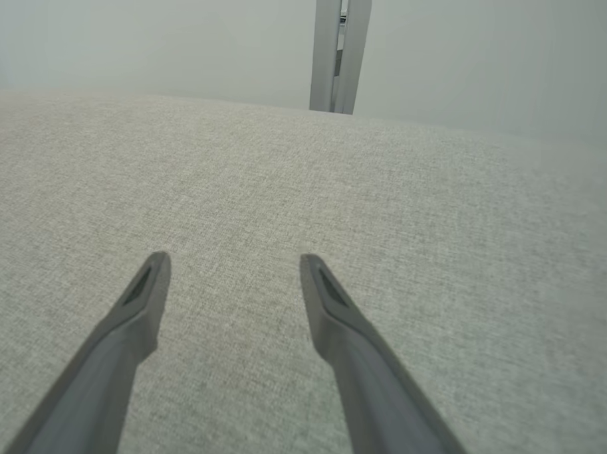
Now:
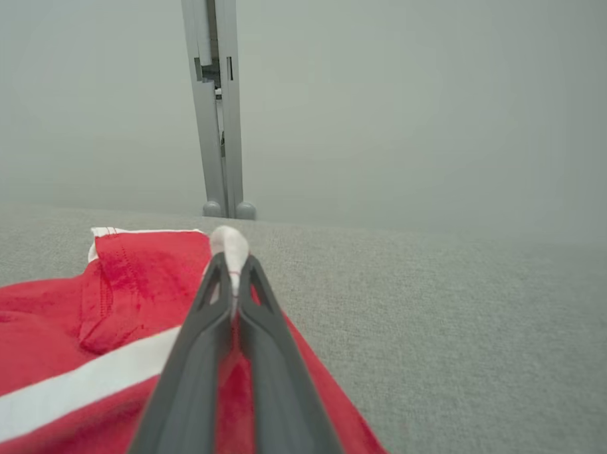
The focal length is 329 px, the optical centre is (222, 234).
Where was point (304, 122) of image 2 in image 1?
[456, 11]
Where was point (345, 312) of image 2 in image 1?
[564, 208]
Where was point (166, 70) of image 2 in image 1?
out of view
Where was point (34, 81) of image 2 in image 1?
out of view
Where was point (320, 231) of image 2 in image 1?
[495, 127]
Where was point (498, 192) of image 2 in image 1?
out of view
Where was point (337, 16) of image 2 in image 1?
out of view
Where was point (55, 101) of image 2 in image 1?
out of view
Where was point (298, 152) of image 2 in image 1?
[440, 54]
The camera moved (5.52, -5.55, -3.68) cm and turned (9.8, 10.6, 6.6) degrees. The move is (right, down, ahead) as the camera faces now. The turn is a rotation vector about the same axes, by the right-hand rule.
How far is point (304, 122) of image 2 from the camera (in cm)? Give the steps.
In image 1: (456, 11)
Lens distortion: too large to triangulate
Estimated depth ≈ 55.1 cm
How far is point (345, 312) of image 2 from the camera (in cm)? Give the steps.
In image 1: (564, 208)
Lens distortion: too large to triangulate
Estimated depth ≈ 22.8 cm
